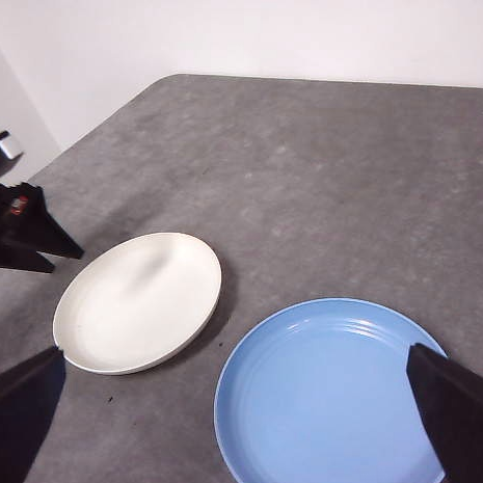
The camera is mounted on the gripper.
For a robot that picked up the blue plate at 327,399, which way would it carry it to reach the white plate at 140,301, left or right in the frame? Left.
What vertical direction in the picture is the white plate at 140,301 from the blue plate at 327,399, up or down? Up.
